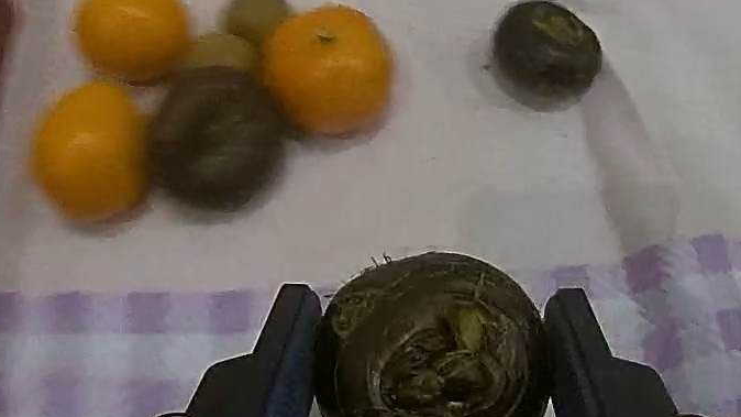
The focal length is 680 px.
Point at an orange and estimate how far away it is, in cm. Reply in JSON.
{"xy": [325, 61], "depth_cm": 19.8}
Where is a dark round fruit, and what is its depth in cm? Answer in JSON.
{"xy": [429, 348], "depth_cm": 10.0}
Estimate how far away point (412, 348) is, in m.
0.10
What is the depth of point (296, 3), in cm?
24.6
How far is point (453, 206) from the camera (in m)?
0.21
